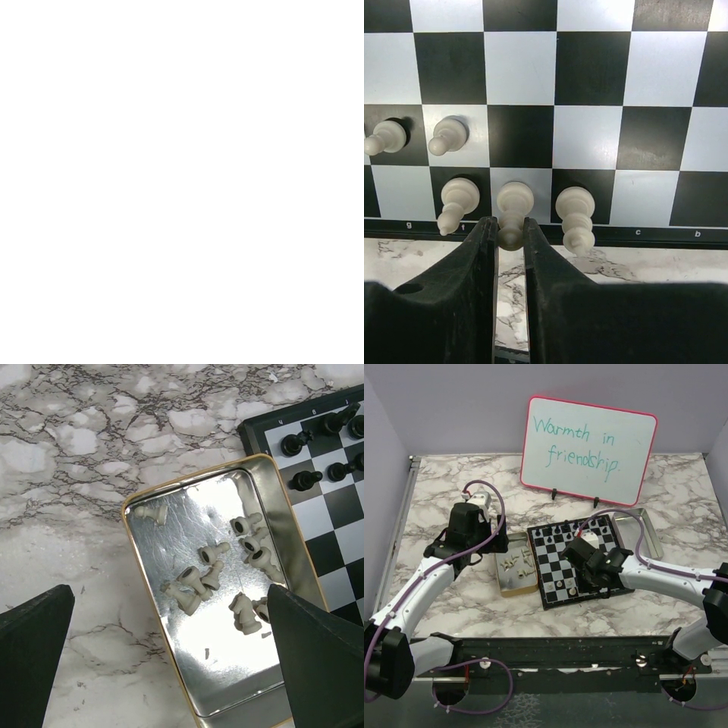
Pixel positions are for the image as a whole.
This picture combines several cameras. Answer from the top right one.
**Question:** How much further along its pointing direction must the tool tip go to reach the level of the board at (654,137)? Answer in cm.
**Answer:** 3.5 cm.

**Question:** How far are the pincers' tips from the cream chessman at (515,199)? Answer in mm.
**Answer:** 20 mm.

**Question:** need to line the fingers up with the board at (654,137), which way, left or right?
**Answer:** Right.

